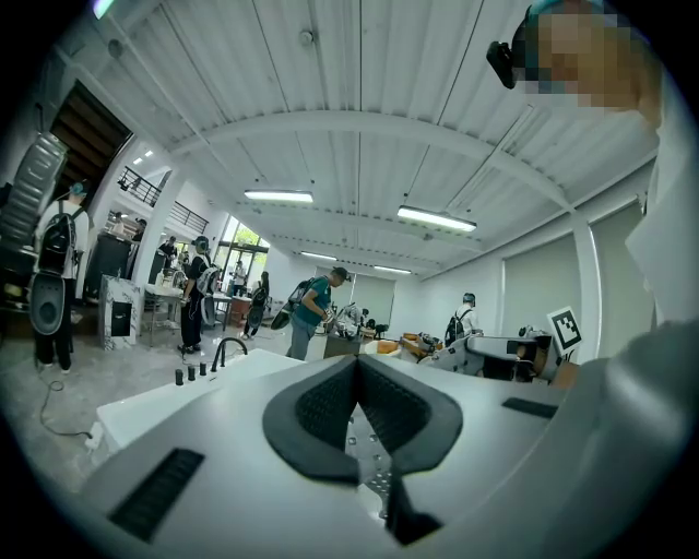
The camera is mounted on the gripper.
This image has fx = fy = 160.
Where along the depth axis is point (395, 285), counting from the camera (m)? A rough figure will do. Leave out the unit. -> 5.39
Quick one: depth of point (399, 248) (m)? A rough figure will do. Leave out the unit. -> 4.36
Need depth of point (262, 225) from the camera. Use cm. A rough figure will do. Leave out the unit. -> 416
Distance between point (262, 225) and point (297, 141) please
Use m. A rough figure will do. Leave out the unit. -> 3.14
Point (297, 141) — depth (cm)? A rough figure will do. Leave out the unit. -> 160
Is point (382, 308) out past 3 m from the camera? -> Yes.
